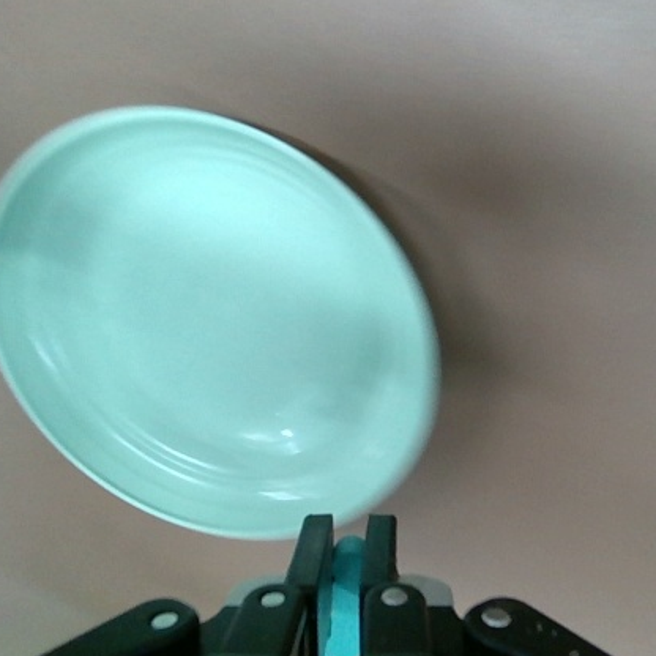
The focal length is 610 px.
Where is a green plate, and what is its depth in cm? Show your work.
Pixel: (208, 324)
Opposite edges: (32, 147), (382, 497)
Span in the image = √((382 - 32)² + (497 - 147)²) = 495 px
Physical span ≈ 20.0 cm
Distance = focal length · physical span / span in the image = 610 · 20.0 / 495 = 24.6 cm
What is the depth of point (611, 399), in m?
0.257
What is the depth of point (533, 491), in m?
0.284
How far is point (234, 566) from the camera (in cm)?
34.0
